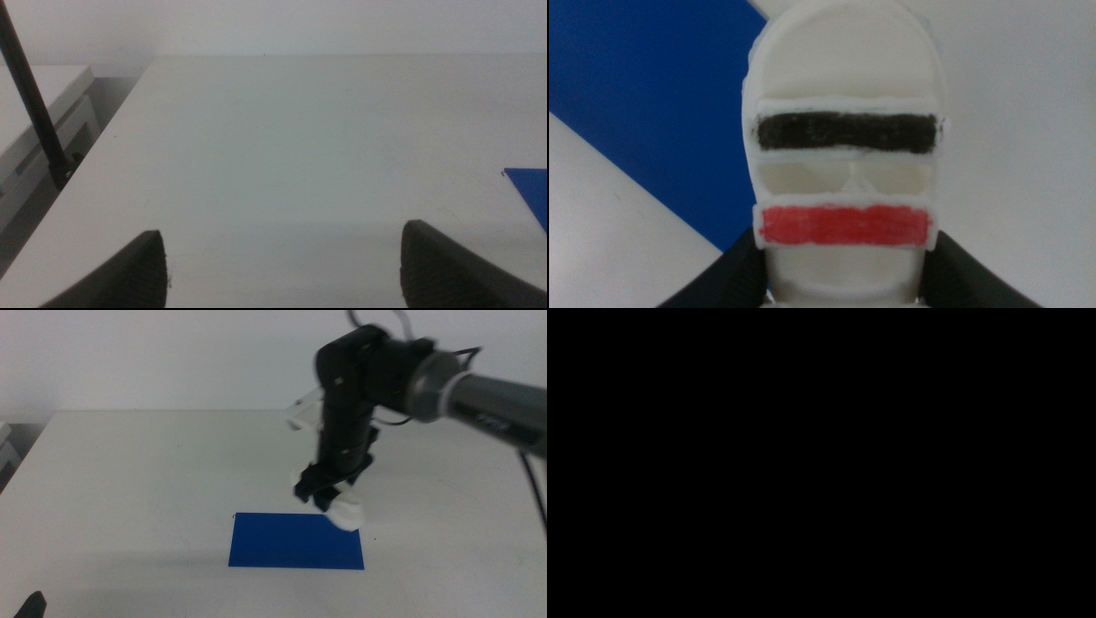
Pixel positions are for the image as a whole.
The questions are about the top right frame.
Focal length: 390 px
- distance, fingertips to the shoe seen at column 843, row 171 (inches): 1.5
